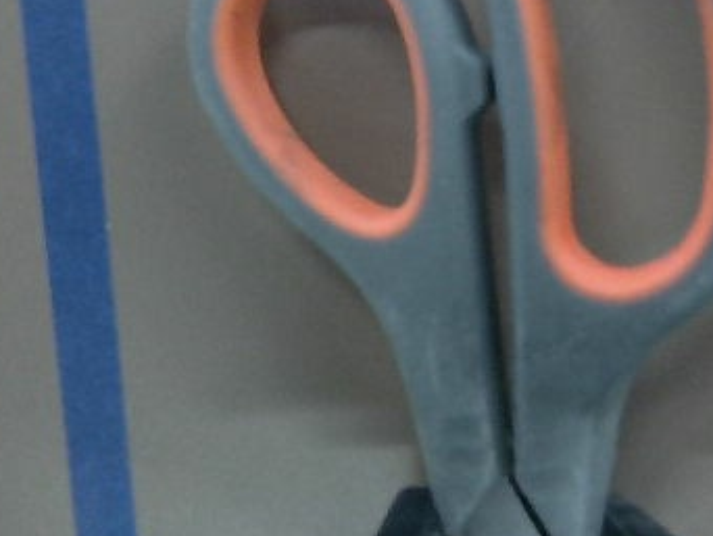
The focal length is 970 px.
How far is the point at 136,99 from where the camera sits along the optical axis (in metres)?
0.151

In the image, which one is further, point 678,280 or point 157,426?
point 157,426

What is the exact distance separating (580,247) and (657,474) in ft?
0.149

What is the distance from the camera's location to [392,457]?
0.158 metres

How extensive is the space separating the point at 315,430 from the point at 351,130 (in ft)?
0.161

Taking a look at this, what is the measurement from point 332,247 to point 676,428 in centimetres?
6.2

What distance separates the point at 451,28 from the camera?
0.129 meters

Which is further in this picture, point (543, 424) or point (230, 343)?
point (230, 343)

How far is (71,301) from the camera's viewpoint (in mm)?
159

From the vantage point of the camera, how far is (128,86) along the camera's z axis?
0.496ft

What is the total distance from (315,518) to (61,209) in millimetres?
64

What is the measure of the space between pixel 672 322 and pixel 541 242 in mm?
21

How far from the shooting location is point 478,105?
13.0cm

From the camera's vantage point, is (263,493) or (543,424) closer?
(543,424)

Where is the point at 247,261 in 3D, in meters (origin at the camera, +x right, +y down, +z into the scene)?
(-0.017, -0.001, 0.155)

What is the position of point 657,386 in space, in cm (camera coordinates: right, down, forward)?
(4.8, 1.9, 15.2)

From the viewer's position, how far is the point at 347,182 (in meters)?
0.146

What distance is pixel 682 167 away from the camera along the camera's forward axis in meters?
0.144

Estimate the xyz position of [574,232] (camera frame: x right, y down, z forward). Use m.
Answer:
(0.030, -0.005, 0.133)

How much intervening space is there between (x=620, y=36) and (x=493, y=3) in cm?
2.4

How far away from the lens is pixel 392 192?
14.5 cm
